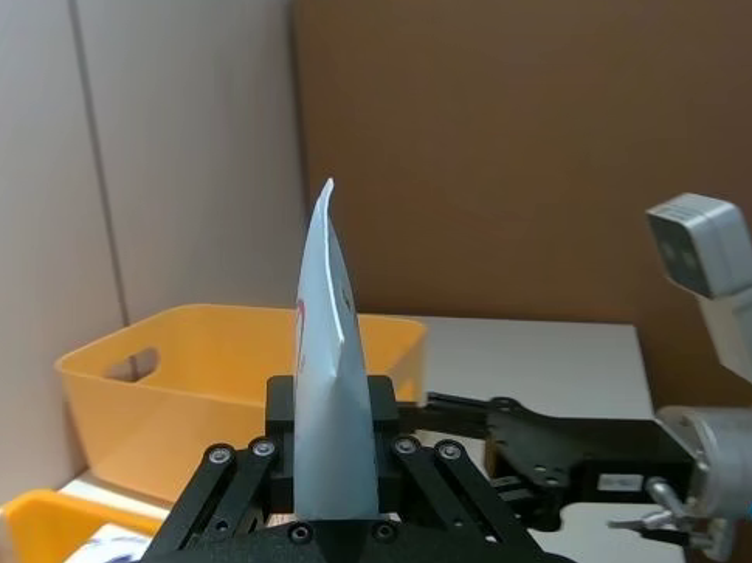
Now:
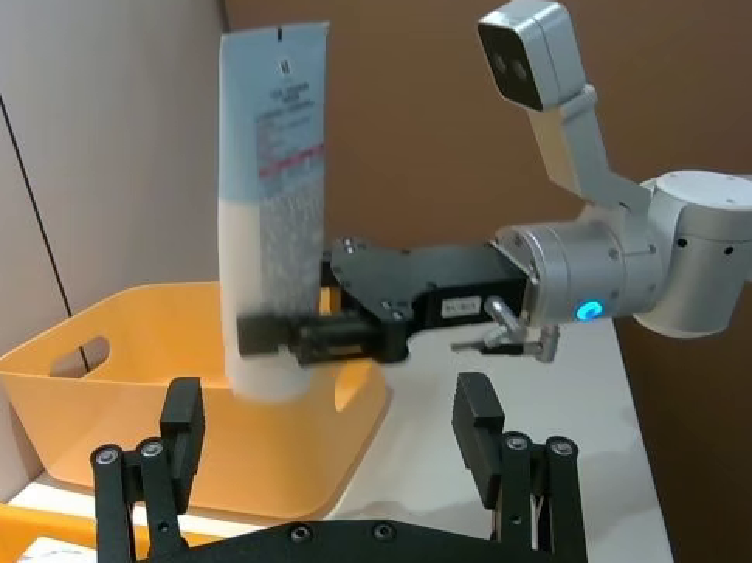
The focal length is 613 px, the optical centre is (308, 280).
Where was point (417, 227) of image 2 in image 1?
[459, 276]
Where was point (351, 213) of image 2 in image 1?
[395, 255]
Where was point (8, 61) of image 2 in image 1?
[103, 85]
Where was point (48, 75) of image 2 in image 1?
[135, 100]
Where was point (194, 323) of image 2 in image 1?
[241, 345]
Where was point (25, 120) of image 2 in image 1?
[110, 139]
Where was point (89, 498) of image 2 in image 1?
[129, 499]
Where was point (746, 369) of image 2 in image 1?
out of view
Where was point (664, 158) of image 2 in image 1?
hidden
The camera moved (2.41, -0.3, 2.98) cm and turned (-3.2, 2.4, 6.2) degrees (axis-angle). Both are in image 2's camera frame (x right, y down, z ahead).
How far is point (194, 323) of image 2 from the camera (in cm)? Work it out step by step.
In image 1: (241, 345)
Lens distortion: small
Without the rotation = (241, 345) rotated by (3.2, -2.4, -6.2) degrees = (221, 319)
Parallax in x = 221 - 194 = 27 px
Pixels from centre = 221 - 308 = -87 px
Depth = (focal length * move right - pixels from centre * move ahead) / parallax = (613 * 2.41 - (-87) * 2.98) / 27 = (1477.33 - (-259.26)) / 27 = 1736.59 / 27 = 64.3 cm
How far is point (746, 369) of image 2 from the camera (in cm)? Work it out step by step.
In image 1: out of view, so can't triangulate
Estimated depth ≈ 72.1 cm
